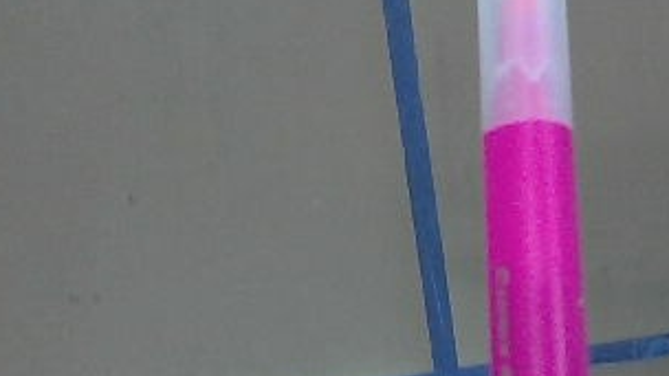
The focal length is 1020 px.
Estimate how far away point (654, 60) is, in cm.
39.3
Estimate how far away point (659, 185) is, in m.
0.405
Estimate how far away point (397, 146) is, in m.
0.393
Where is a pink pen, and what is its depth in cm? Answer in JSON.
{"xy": [527, 113], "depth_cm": 16.7}
